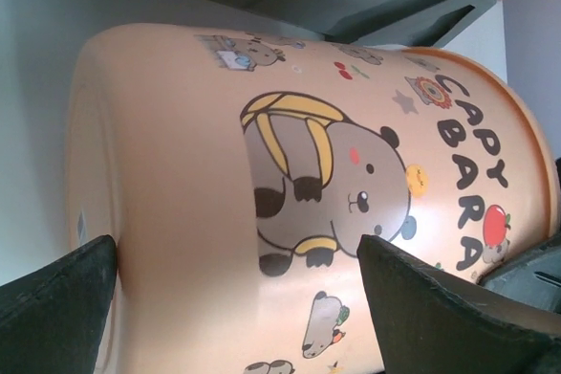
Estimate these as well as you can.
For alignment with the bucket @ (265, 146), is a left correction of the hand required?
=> No.
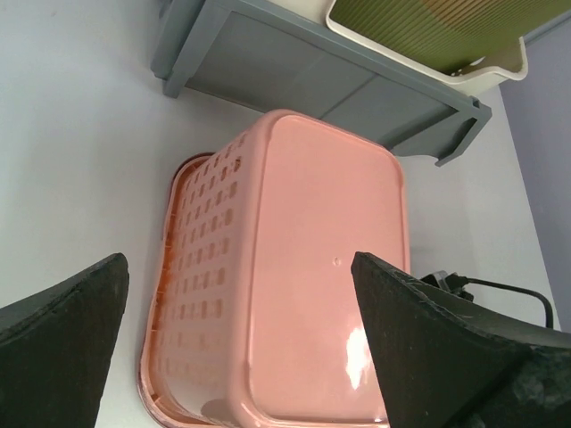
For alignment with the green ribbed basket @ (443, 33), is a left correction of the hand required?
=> No.
